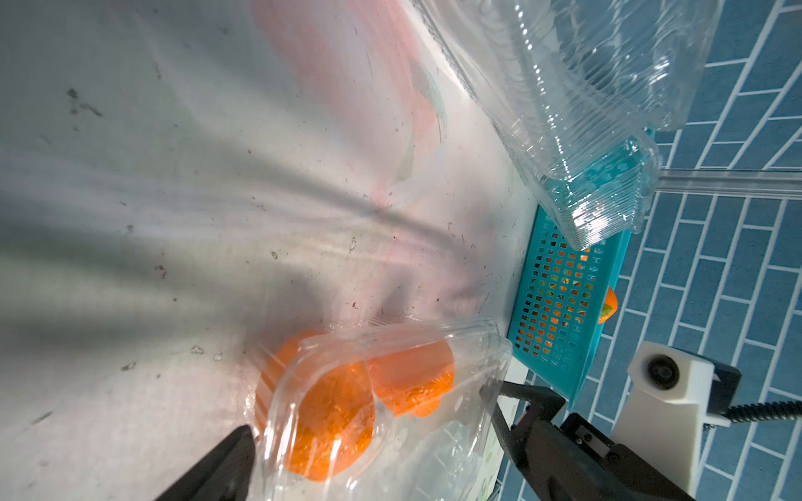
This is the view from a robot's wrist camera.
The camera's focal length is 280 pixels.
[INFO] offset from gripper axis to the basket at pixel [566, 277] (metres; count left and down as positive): (-0.23, 0.09)
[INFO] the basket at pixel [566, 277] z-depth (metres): 0.38
